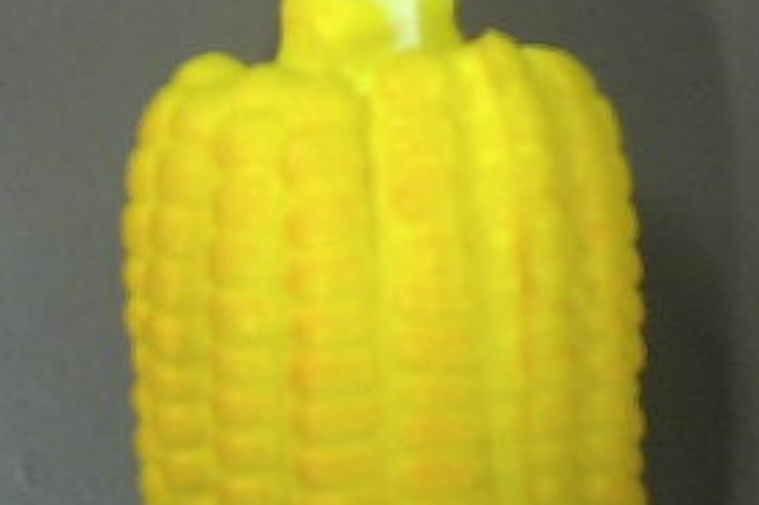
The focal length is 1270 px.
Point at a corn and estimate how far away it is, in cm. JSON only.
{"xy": [389, 429], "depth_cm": 11.0}
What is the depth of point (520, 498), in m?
0.112
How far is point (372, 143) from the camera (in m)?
0.111
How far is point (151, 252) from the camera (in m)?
0.117
